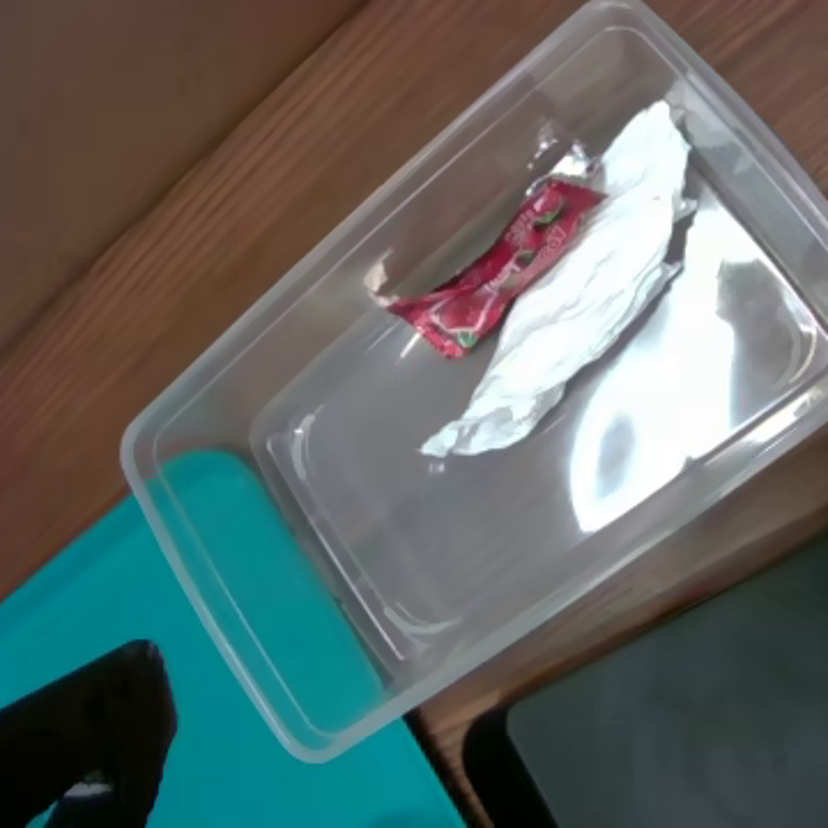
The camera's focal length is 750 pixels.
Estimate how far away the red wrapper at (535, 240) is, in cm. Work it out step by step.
Physical span ≈ 12.1 cm
Endpoints: (417, 329), (600, 193)
Span in the image = √((600 - 417)² + (329 - 193)²) = 228 px
Distance = focal length × physical span / span in the image = 750 × 12.1 / 228 = 39.8 cm
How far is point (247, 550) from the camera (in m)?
0.444
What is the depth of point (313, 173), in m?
0.454
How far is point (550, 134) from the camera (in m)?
0.369
